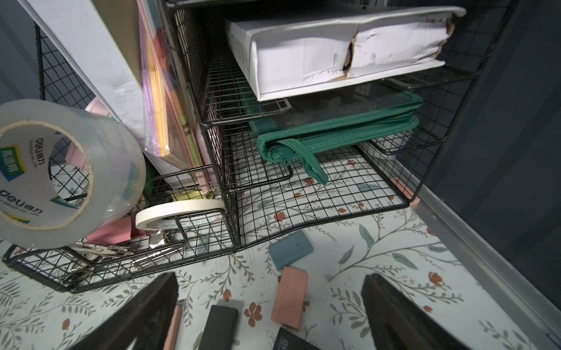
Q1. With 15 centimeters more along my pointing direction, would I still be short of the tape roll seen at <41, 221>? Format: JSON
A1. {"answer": false}

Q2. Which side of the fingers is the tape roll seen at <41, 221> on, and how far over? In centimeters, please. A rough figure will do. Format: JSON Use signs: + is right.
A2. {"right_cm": -19}

